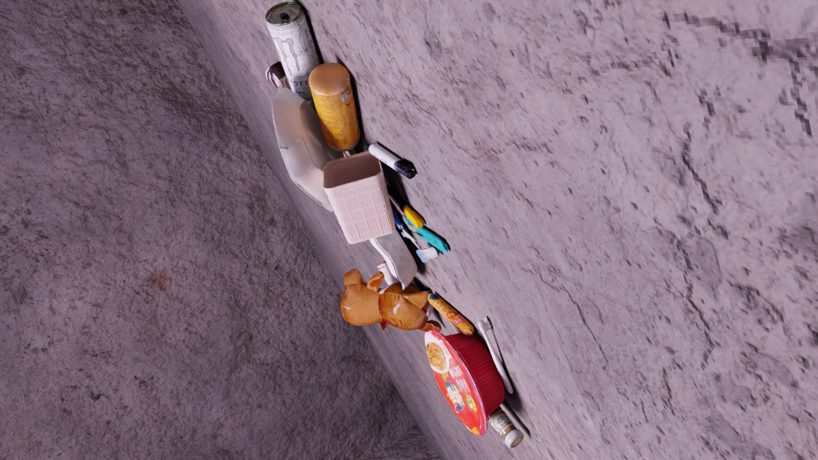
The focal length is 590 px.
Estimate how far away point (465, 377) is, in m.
0.96
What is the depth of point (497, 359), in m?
0.90
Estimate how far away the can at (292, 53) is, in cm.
90.0
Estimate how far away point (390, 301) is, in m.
1.11
